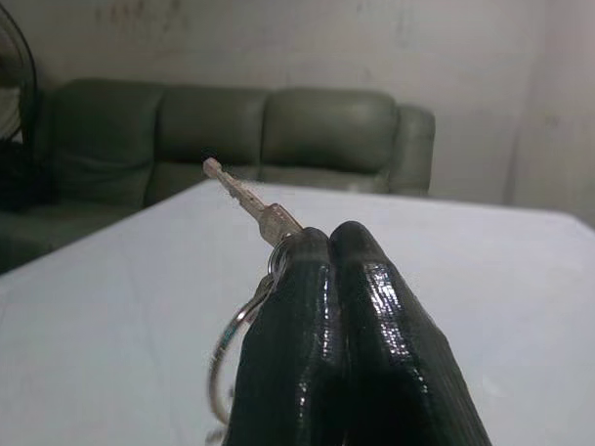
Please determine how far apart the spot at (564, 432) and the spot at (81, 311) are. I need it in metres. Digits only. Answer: 0.380
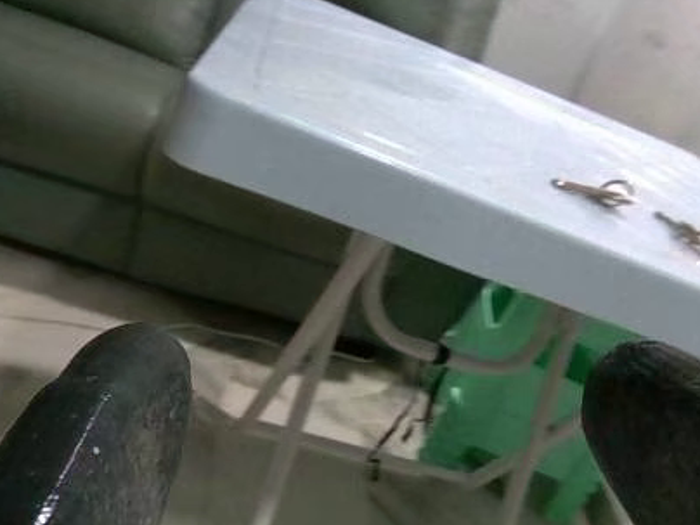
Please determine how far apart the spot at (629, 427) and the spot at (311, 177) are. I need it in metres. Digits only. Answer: 0.279
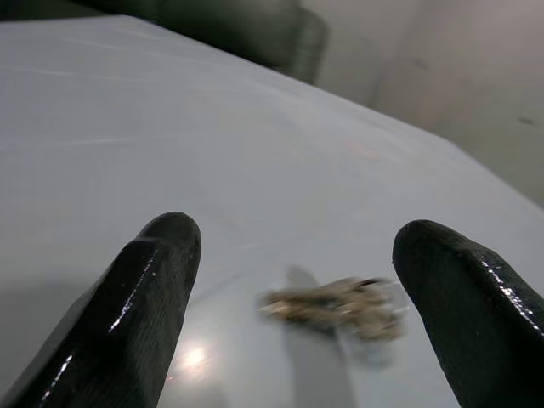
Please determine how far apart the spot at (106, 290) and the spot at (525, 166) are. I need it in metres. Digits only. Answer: 1.051
